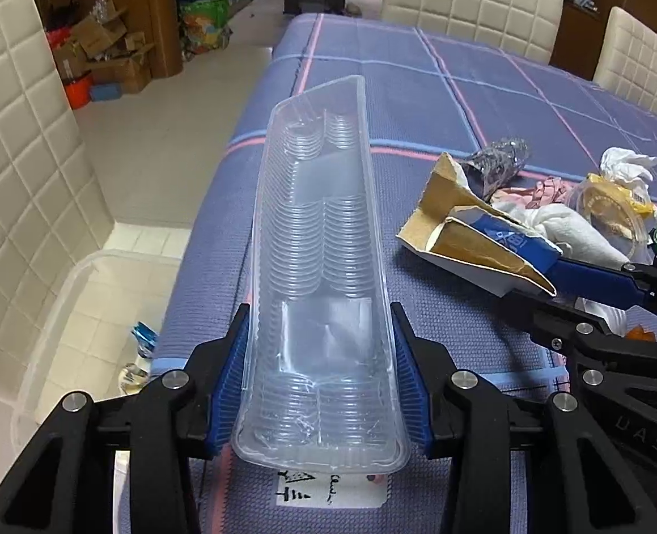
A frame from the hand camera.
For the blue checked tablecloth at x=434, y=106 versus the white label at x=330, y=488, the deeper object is the blue checked tablecloth.
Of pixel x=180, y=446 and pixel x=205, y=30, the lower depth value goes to pixel x=180, y=446.
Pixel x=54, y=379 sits 38.1 centimetres from the camera.
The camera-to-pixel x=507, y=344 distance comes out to 15.5 centimetres.
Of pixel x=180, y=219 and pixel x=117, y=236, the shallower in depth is pixel x=117, y=236.
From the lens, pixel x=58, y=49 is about 126.3 centimetres away.
